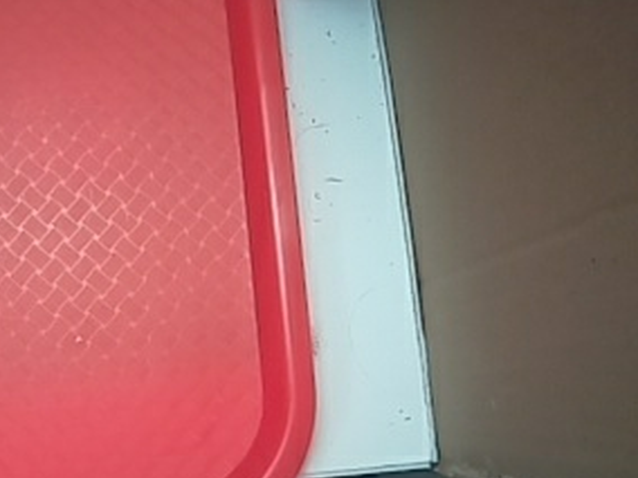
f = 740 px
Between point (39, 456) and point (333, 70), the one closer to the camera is point (39, 456).
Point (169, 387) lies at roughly 282 mm from the camera.
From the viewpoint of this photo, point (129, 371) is 280 mm away.
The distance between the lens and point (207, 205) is 301 mm.
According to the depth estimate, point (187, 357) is 286 mm from the camera.
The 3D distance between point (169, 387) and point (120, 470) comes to 38 mm.
